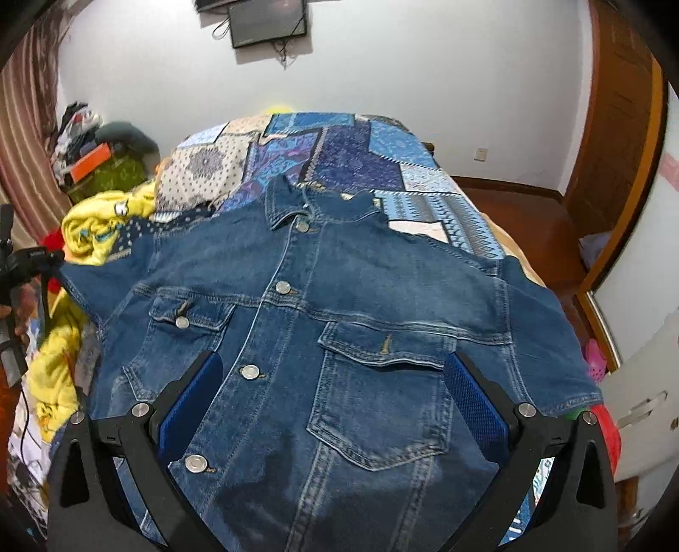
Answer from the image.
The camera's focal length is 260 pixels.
need distance the chest pocket located at 382,408 to the patchwork bedspread located at 352,157
In cm, please. Leave out the unit. Answer: 52.2
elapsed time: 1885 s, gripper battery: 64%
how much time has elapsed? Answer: 1885 s have elapsed.
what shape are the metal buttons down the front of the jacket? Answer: the buttons are round.
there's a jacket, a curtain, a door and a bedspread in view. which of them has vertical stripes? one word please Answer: curtain
Given 40 cm, is the blue denim jacket located at 340,306 nearer the camera than that? True or false? Answer: True
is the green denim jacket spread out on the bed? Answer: yes, but it's blue
